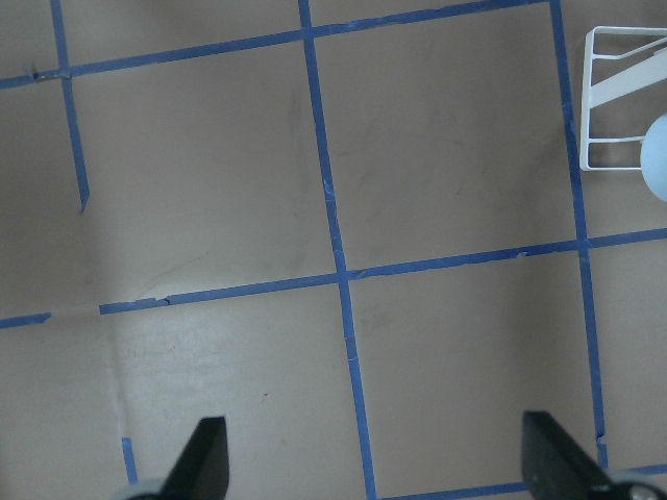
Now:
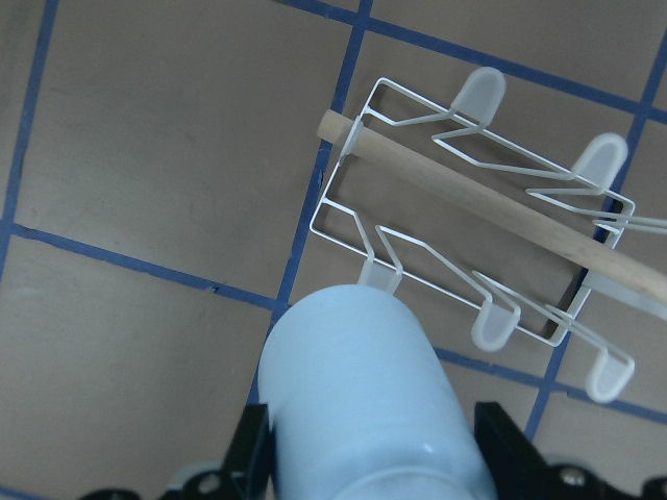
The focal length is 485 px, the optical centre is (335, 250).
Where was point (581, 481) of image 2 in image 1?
on the gripper
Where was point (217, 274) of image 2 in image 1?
[521, 240]
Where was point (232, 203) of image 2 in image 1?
[511, 178]
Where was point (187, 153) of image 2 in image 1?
[460, 156]
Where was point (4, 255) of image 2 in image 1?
[348, 300]
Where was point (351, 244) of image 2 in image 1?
[619, 167]
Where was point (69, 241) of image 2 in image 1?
[394, 266]
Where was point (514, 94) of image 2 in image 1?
out of view
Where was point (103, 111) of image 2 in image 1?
[384, 154]
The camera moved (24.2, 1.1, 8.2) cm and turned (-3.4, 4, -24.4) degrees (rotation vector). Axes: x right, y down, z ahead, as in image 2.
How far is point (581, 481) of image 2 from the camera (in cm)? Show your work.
Same point in image 1: it moves with the camera, so can't triangulate
Depth ≈ 10.4 cm
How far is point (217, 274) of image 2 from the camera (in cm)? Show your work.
Same point in image 1: (521, 240)
Lens distortion: small
With the camera's turn undone = (521, 240) rotated by (3.4, -4, 24.4) degrees = (478, 281)
Shift in x = 478 - 217 = 261 px
Pixels from centre = 478 - 335 = 143 px
Depth = (focal length * move right - pixels from centre * move ahead) / shift = (485 * 24.2 - 143 * 8.2) / 261 = (11737 - 1172.6) / 261 = 10564.4 / 261 = 40.5 cm
